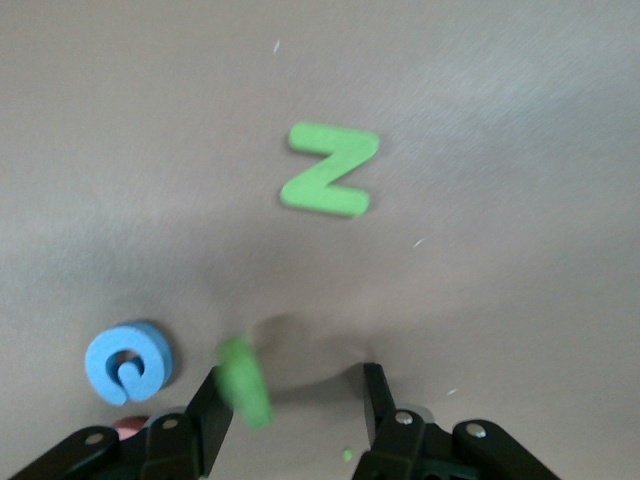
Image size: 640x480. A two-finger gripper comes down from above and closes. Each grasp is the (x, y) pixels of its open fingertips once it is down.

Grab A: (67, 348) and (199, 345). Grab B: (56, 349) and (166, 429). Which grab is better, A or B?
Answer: A

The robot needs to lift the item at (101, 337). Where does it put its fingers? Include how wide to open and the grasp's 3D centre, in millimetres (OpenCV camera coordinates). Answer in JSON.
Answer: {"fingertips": [[89, 307], [177, 407]], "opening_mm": 53, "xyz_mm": [-76, 47, 154]}

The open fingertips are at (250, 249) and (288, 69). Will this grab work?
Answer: No

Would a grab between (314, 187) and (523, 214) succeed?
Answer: No

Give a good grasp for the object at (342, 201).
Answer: [[301, 269], [352, 64]]

